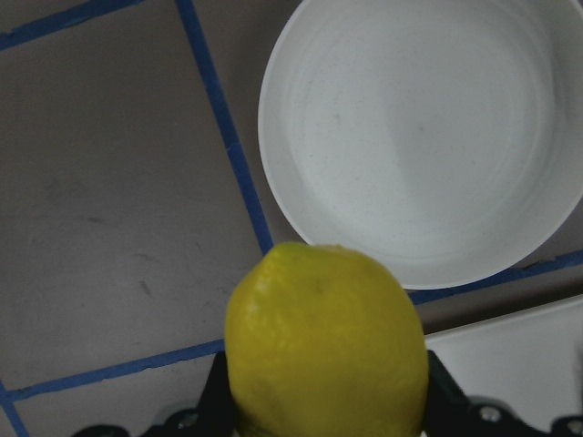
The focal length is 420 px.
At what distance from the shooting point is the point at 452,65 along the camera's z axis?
0.255 meters

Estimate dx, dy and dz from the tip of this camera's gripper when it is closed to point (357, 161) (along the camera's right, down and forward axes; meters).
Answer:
(0.029, -0.094, 0.111)

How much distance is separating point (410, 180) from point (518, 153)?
2.70 inches

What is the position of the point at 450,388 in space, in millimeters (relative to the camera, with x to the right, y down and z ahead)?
(46, 50, 124)

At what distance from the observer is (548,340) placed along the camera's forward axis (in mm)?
299

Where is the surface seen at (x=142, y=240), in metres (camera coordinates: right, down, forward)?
(-0.104, 0.015, 0.293)

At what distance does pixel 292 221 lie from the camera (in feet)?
0.845

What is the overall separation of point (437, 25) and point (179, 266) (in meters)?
0.226

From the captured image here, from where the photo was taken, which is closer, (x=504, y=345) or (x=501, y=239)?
(x=501, y=239)

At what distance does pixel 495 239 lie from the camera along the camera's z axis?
0.889 feet

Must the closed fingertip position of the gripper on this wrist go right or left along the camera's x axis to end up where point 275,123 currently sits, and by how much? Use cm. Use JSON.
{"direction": "left", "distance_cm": 2.3}

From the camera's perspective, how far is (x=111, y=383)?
1.060 ft

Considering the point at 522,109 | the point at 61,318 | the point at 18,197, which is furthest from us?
the point at 61,318

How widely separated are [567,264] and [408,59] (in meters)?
0.176

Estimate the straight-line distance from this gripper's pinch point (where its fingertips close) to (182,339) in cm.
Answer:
18.0

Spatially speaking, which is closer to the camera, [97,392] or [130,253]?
[130,253]

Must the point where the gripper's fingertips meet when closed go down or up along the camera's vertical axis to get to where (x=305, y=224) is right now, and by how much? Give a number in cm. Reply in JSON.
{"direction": "up", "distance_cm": 5.4}

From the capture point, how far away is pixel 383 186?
0.275 m

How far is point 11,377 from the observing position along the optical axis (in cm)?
32.5

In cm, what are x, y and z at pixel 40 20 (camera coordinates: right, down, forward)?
(-15.6, -12.2, 25.9)

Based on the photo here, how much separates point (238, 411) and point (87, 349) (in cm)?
23.9

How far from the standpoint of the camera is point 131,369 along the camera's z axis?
1.047 ft

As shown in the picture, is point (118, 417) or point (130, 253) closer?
point (130, 253)

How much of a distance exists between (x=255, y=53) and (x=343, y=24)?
56 millimetres

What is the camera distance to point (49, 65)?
266mm

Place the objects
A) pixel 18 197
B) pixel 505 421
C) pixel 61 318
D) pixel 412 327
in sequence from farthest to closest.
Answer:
pixel 61 318
pixel 18 197
pixel 412 327
pixel 505 421
